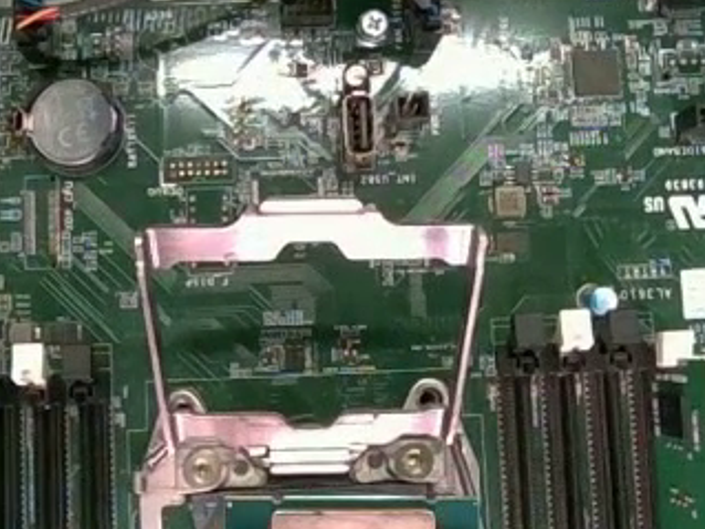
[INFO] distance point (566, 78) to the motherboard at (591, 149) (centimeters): 1.8
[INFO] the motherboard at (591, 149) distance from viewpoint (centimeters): 20.8
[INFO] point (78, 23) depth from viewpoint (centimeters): 20.3
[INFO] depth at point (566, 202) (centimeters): 20.6
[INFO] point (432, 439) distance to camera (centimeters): 19.3
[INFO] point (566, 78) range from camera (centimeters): 20.9
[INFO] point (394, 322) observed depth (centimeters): 20.1
